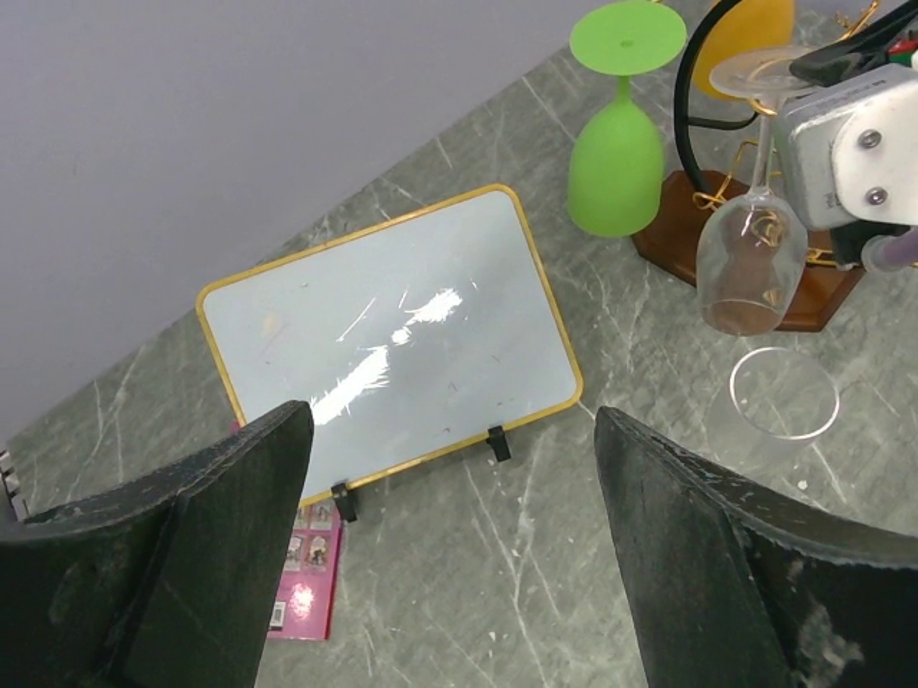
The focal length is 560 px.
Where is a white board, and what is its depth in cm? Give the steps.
Pixel: (416, 328)
Opposite edges: (232, 404), (548, 289)
Apparent size = √((548 - 232)² + (404 - 289)²) = 336 px
Physical size ≈ 29.6 cm
Depth = focal length × physical size / apparent size = 560 × 29.6 / 336 = 49.3 cm
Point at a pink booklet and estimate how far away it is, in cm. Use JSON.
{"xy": [301, 617], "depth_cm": 48.0}
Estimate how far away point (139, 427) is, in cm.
60.4
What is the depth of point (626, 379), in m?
0.535
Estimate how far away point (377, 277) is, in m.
0.495
